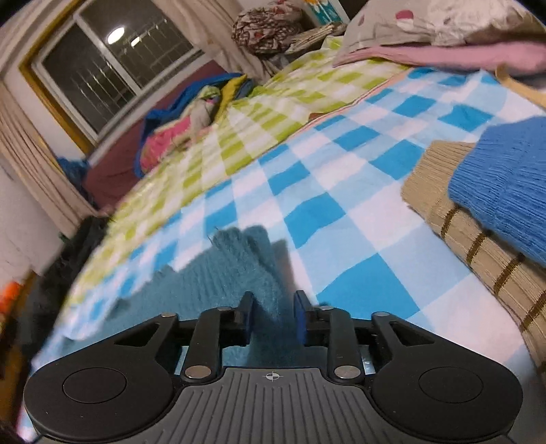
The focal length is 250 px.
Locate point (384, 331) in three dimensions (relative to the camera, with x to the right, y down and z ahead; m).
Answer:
(0.036, 0.031, 0.074)

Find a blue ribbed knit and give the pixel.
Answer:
[505, 191]

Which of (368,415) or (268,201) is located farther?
(268,201)

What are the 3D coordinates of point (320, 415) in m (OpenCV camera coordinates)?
(0.010, 0.037, 0.042)

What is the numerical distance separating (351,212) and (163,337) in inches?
7.20

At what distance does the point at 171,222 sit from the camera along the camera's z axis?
1.440 ft

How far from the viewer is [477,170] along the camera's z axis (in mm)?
95

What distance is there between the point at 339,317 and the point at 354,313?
0.220 feet

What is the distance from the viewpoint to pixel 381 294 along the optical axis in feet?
0.475

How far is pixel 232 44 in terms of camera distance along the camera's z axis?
4.812 feet

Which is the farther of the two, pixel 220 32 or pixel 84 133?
pixel 84 133

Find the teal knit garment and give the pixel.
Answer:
(239, 273)

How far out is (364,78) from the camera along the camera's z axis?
0.448 m

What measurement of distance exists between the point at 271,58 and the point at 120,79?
1361 millimetres

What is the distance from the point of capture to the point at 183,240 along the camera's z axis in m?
0.364

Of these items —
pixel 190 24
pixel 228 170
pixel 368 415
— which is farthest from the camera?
pixel 190 24

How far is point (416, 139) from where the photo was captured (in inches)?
9.18

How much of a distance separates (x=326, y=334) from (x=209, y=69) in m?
2.032

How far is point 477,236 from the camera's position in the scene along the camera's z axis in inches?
4.03
